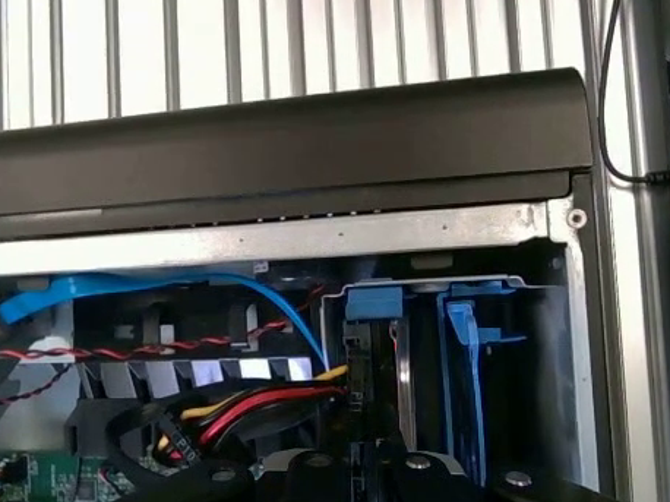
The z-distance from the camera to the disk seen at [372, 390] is one hundred seventy-four millimetres.
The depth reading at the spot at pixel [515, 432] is two hundred four millimetres.
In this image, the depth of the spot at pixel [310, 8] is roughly three hundred fifty-three millimetres.
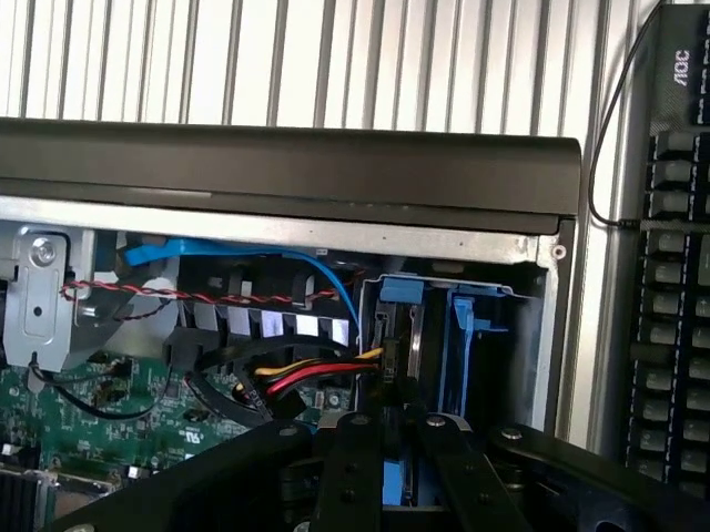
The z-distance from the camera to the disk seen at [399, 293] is one hundred seventy-three millimetres.
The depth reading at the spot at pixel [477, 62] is three hundred thirty-two millimetres.
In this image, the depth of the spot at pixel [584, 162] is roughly three hundred sixteen millimetres.
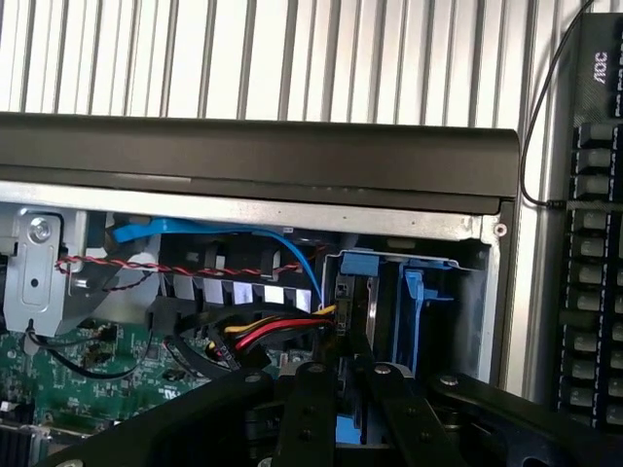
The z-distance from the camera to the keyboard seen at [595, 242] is two hundred sixty-six millimetres.
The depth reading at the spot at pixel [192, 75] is three hundred seventy millimetres.
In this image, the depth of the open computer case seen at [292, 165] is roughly one hundred sixty-four millimetres.
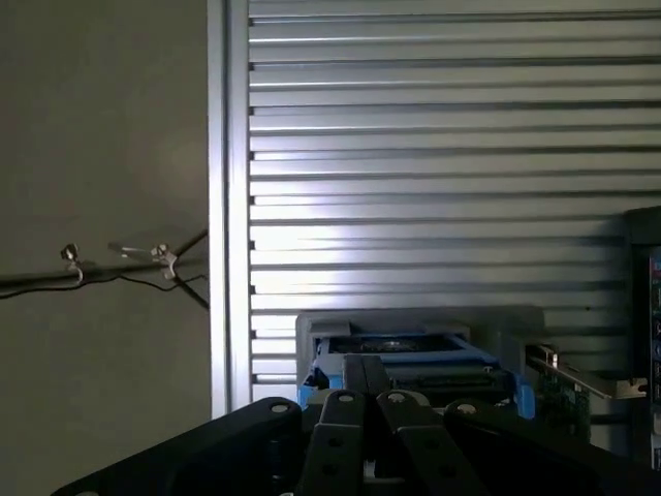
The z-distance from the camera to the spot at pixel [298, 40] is three hundred sixty-seven millimetres.
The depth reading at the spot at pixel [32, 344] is one thousand two hundred thirty-five millimetres.
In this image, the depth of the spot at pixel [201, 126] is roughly one thousand two hundred seventeen millimetres.
